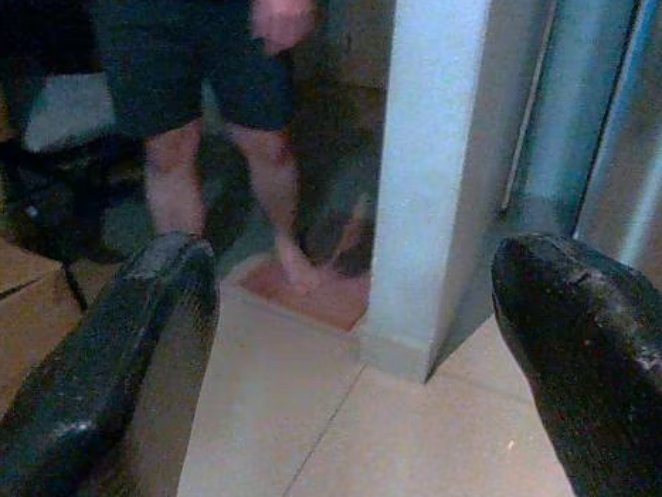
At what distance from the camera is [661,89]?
1064mm

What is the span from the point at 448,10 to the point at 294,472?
0.766 metres

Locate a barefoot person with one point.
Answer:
[202, 43]

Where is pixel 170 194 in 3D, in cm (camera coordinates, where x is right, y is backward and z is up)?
(-33.2, -117.7, 11.3)

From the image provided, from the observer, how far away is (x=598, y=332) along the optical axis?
2.87 inches

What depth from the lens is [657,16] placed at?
1.006 m

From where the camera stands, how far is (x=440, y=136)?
3.059 feet

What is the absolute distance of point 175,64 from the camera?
96.2 centimetres

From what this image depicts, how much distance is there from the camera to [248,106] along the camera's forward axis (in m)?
1.048

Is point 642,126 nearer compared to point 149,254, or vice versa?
point 149,254

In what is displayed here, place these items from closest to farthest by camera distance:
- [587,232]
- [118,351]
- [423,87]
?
[118,351]
[423,87]
[587,232]

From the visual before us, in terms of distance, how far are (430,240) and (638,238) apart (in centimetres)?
51.6

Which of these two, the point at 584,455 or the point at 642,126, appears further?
the point at 642,126

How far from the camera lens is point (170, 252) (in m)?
0.085

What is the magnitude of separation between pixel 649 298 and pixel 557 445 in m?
0.029

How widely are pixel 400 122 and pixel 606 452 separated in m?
0.912

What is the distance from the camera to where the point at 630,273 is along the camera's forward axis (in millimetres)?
82

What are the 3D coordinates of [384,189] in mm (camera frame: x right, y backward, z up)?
(94, -1025, 108)
